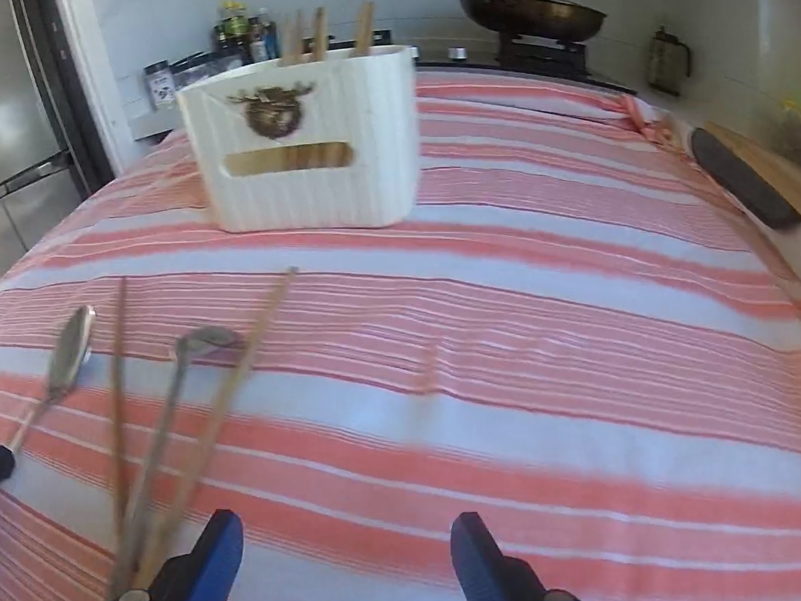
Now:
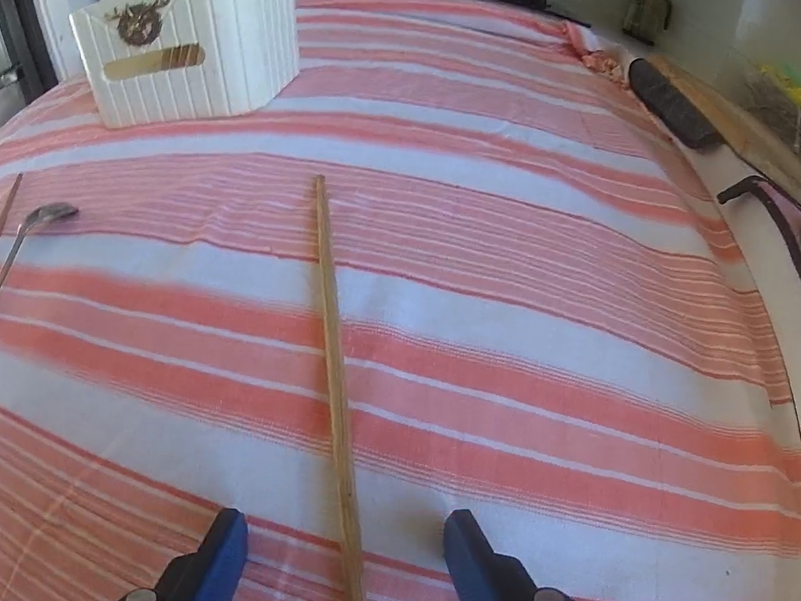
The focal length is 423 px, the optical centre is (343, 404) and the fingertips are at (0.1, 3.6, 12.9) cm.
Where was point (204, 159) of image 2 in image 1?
[378, 282]
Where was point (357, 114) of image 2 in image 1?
[511, 229]
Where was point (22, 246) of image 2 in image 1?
[185, 380]
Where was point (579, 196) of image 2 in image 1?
[720, 309]
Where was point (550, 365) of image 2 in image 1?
[751, 488]
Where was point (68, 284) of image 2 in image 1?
[291, 443]
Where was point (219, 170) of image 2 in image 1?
[411, 299]
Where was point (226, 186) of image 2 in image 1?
[431, 320]
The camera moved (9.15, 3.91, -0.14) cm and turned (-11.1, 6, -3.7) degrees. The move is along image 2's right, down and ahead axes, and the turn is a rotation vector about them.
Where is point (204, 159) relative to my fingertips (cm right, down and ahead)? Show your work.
In image 1: (378, 282)
Lens distortion: too large to triangulate
Depth by eye ≈ 22.4 cm
Right of the camera ≈ -8.8 cm
Down from the camera ≈ -15.4 cm
Offset = (right, down, depth) - fingertips = (-8.8, -15.4, 22.4) - (0.1, 3.6, 12.9) = (-8.9, -19.0, 9.5) cm
Between the fingers? no
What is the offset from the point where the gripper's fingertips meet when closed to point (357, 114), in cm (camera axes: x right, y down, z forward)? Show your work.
In image 1: (511, 229)
Lens distortion: too large to triangulate
Depth by eye ≈ 24.7 cm
Right of the camera ≈ 1.0 cm
Down from the camera ≈ -20.4 cm
Offset = (right, down, depth) - fingertips = (1.0, -20.4, 24.7) - (0.1, 3.6, 12.9) = (0.9, -24.0, 11.8) cm
Between the fingers? no
